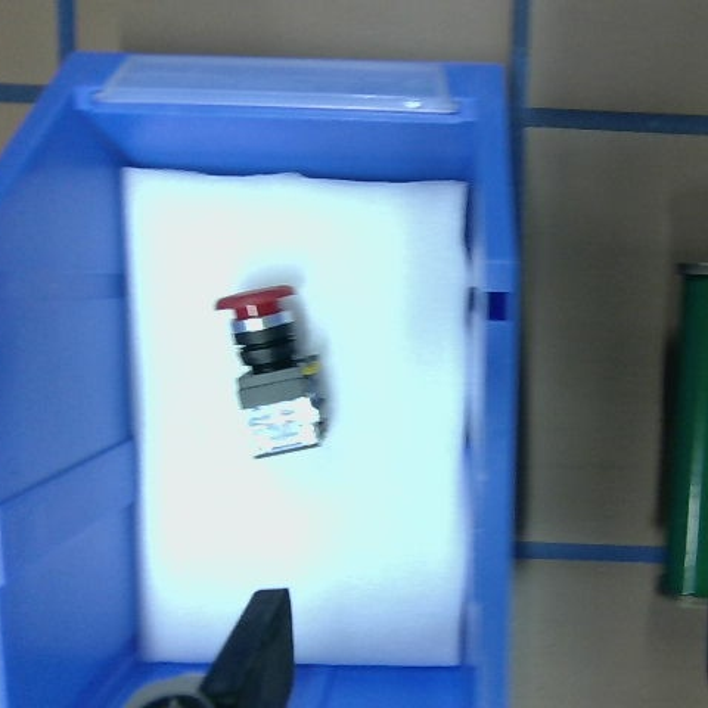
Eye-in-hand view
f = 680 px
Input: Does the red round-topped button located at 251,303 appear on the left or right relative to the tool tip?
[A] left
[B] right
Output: [A] left
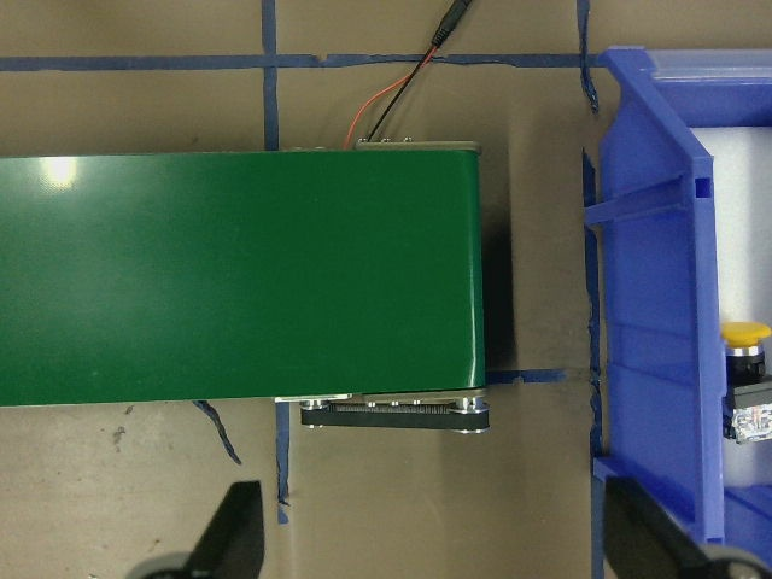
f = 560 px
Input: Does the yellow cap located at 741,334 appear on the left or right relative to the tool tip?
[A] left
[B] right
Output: [B] right
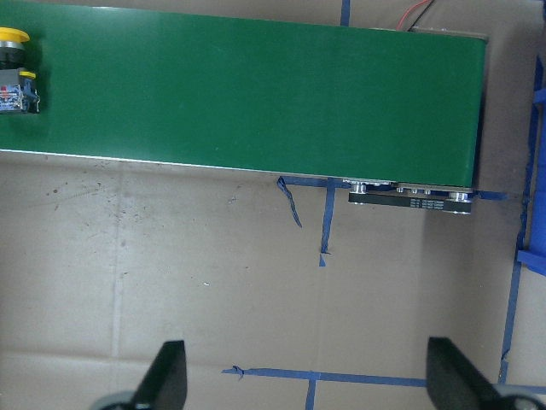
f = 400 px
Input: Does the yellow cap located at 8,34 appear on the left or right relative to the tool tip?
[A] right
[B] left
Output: [B] left
